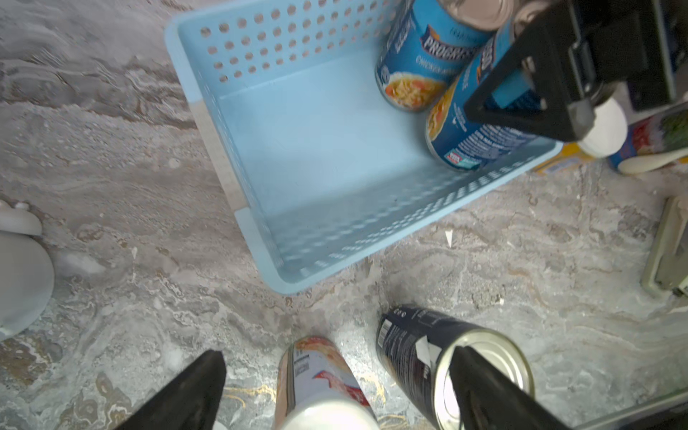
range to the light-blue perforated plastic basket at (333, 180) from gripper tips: 19.0 cm.
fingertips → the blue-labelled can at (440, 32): 23.1 cm.
